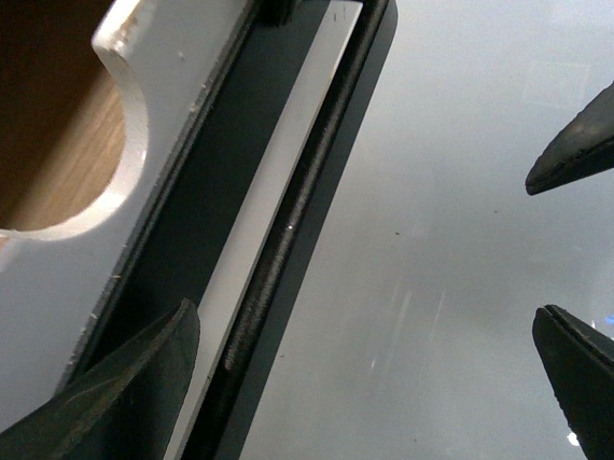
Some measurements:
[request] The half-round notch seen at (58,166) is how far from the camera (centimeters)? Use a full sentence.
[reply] The half-round notch seen at (58,166) appears at a camera distance of 19.8 cm.
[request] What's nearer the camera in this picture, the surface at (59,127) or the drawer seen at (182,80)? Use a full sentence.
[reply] When the surface at (59,127) and the drawer seen at (182,80) are compared by distance to the camera, the closer is the drawer seen at (182,80).
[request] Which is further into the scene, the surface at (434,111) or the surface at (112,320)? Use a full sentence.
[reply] Of the surface at (434,111) and the surface at (112,320), the more remote from the camera is the surface at (434,111).
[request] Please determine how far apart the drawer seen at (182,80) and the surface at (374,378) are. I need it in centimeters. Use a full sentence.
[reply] The drawer seen at (182,80) and the surface at (374,378) are 20.0 cm apart.
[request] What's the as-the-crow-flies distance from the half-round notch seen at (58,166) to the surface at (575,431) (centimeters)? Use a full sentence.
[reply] The surface at (575,431) lies at a distance from the half-round notch seen at (58,166) of about 21.4 cm.
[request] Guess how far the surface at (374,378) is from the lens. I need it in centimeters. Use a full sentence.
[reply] From the viewpoint of this photo, the surface at (374,378) is 24.2 cm away.
